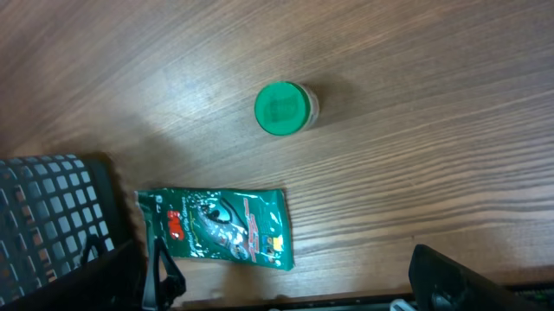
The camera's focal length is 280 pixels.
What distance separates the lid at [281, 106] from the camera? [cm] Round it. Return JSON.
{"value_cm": 34}

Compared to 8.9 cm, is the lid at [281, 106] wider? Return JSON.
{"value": false}

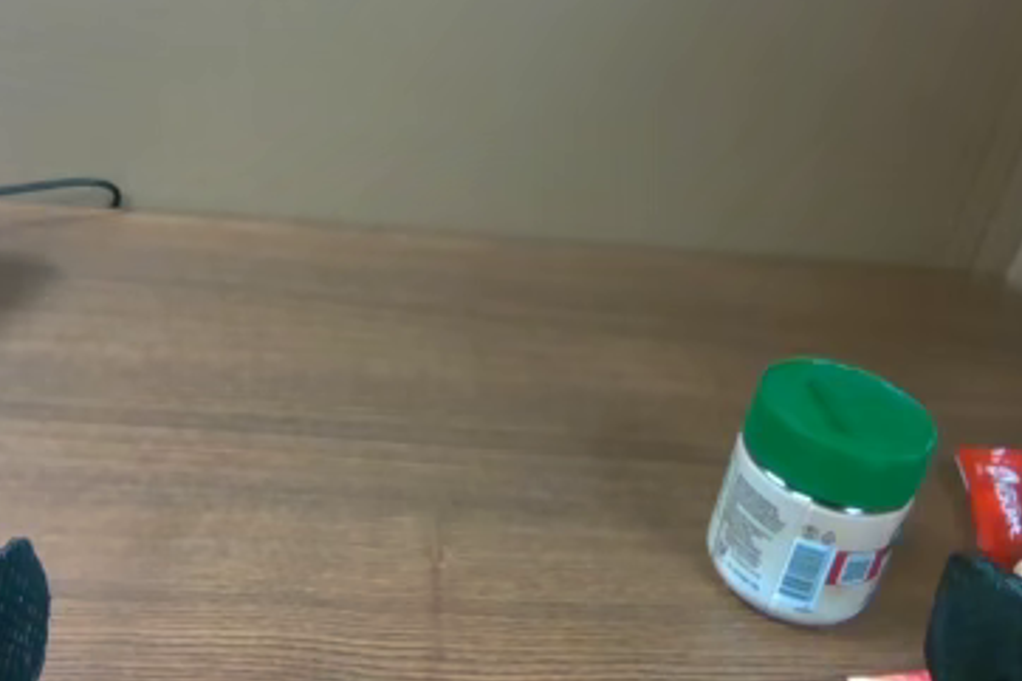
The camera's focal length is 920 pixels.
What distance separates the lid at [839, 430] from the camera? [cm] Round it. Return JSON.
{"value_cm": 33}

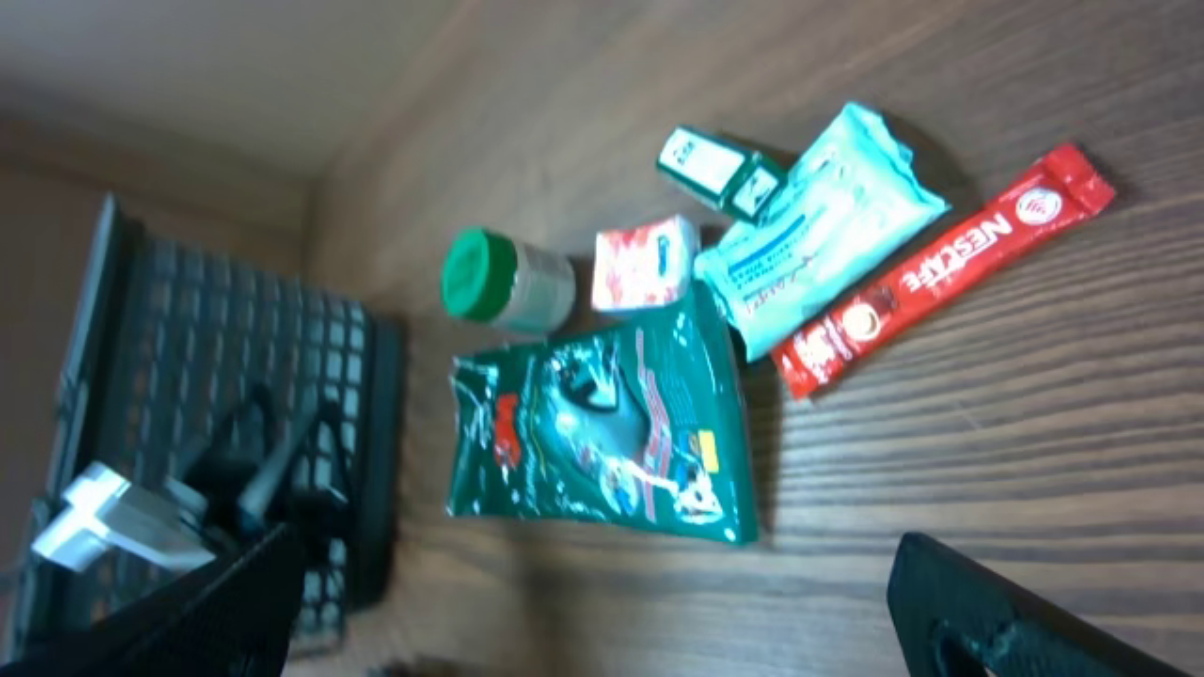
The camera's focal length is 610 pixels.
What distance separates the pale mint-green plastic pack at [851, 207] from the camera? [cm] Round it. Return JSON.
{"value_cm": 28}

